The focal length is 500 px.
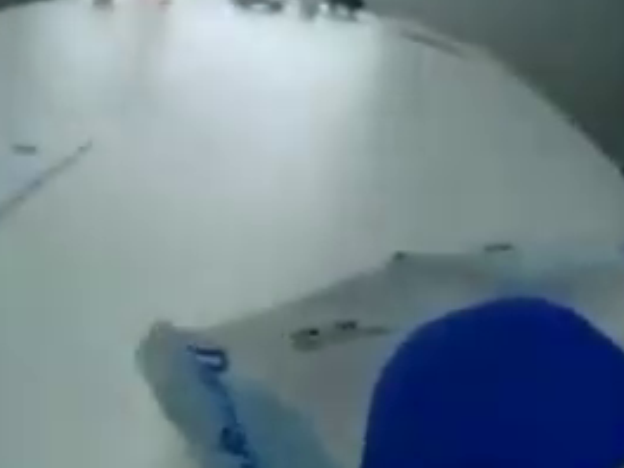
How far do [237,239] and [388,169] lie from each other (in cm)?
17.2

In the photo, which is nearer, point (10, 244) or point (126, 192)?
point (10, 244)

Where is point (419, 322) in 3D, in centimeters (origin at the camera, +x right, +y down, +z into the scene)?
(3.6, 2.8, 16.0)

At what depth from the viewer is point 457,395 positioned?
0.140 meters

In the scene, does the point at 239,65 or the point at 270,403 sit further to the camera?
the point at 239,65

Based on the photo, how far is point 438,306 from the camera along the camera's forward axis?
16.4 centimetres

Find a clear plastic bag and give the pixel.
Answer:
(268, 391)

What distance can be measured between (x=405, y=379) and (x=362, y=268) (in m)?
0.117

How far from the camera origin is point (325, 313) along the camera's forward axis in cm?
16.3

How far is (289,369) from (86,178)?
0.199m

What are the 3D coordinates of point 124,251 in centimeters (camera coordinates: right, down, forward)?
(-8.8, 0.7, 22.6)

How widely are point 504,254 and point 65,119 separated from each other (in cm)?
33.0

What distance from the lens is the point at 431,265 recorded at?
0.177 meters

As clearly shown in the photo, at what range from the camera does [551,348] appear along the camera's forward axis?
0.149 m

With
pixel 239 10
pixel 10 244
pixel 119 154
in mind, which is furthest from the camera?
pixel 239 10

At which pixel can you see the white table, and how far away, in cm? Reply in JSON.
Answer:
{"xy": [150, 143], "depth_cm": 33.7}

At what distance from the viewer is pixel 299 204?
302mm

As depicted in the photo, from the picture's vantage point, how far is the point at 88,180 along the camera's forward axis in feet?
0.911

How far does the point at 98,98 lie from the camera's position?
40.7 cm
